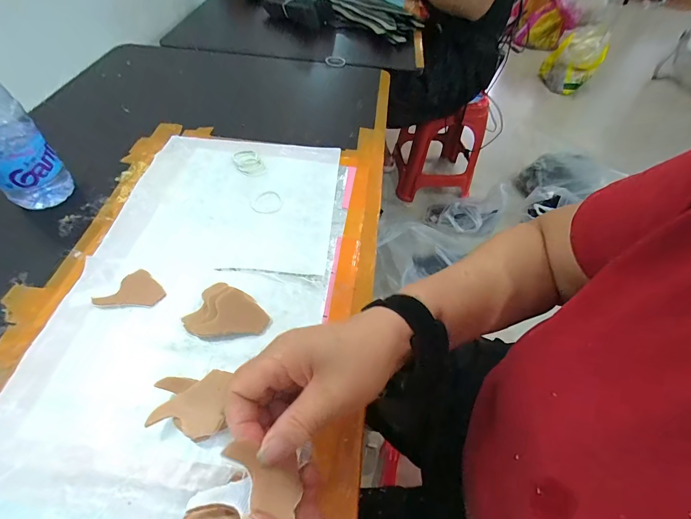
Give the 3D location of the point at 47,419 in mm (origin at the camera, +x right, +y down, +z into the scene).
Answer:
(-256, 137, 302)

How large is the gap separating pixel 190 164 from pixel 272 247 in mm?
206

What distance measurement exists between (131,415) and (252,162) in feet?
1.16

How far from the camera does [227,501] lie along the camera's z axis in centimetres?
20.4

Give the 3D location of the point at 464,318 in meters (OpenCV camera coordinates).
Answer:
(0.096, 0.047, 0.282)

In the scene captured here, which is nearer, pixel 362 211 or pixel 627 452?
pixel 627 452

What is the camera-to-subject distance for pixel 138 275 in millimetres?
387

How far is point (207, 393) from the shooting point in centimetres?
30.6

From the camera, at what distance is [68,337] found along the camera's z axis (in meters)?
0.34

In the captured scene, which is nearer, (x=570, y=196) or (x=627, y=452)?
(x=627, y=452)

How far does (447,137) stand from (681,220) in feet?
5.59

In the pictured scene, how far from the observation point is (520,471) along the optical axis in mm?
234

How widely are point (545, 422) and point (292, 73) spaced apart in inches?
30.73

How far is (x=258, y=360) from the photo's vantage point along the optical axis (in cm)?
22.9

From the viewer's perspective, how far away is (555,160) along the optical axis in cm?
159.0

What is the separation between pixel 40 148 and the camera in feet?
1.37

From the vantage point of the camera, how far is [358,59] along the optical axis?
0.91 metres

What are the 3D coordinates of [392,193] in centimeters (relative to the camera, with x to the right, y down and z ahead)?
(22.6, -31.5, 167.7)

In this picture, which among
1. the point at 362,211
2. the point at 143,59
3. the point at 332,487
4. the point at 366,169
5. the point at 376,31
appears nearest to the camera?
the point at 332,487

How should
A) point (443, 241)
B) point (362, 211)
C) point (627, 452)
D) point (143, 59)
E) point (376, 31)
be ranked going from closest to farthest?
point (627, 452) → point (362, 211) → point (143, 59) → point (376, 31) → point (443, 241)

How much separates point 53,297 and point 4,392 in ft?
0.32

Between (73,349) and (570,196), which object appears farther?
(570,196)

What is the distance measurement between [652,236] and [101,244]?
1.675ft
